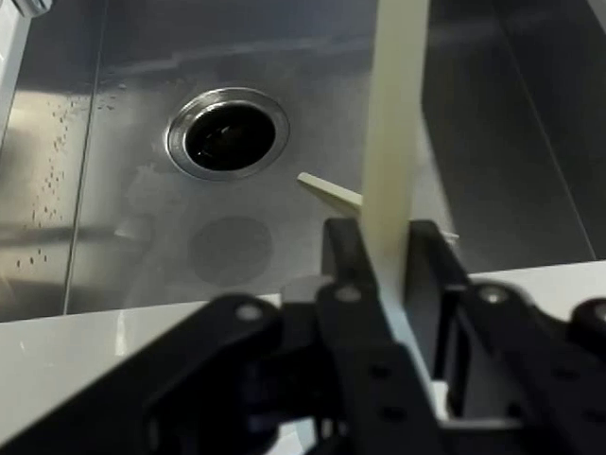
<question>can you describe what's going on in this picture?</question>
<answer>a black gripper is holding a long, pale, flat strip over a metal sink with a round drain. another thin pale piece is lying in the sink, and there are some water drops off to the left. a white edge runs along the near side of the sink.</answer>
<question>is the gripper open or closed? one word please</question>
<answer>closed</answer>
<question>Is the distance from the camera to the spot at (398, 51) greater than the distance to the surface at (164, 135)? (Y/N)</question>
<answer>N</answer>
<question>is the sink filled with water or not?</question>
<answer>no, the sink isn't filled with water.</answer>
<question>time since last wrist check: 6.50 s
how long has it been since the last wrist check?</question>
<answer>it's been 6.50 s since the last wrist check.</answer>
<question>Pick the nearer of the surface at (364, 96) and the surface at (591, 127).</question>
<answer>The surface at (591, 127) is closest.</answer>
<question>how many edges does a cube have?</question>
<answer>a cube has 12 edges.</answer>
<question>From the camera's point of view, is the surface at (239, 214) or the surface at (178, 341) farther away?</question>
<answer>It's the surface at (239, 214).</answer>
